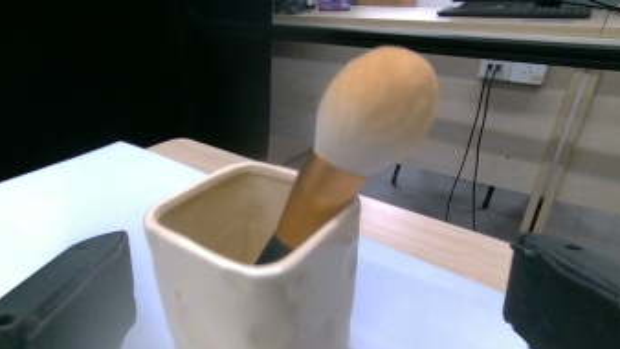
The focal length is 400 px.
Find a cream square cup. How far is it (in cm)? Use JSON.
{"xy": [255, 316], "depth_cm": 15.3}
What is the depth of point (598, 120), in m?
1.092
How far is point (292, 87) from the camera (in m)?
1.638
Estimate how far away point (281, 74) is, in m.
1.642
